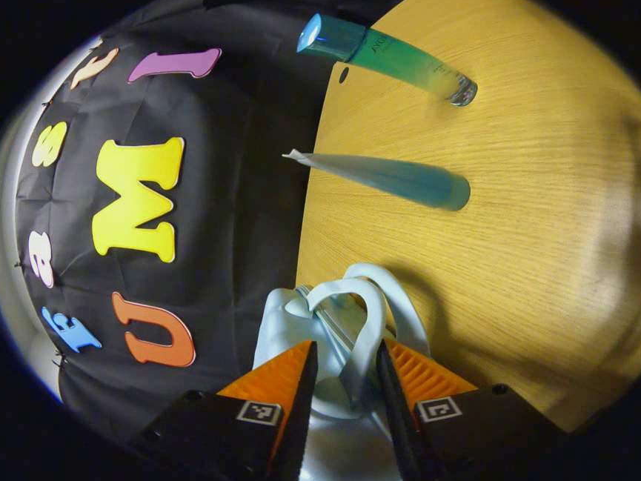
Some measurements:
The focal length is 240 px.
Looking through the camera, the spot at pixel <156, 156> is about 0.462 meters away.
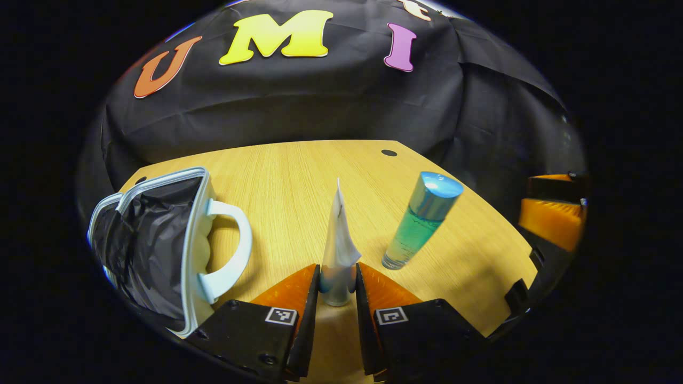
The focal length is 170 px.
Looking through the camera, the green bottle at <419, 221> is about 0.130 meters away.
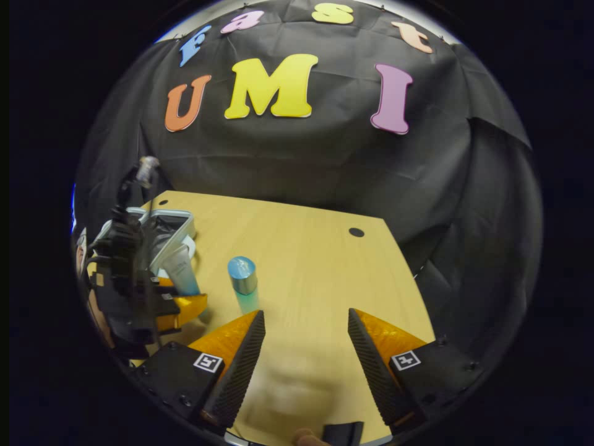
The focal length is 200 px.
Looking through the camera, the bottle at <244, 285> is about 0.230 meters away.
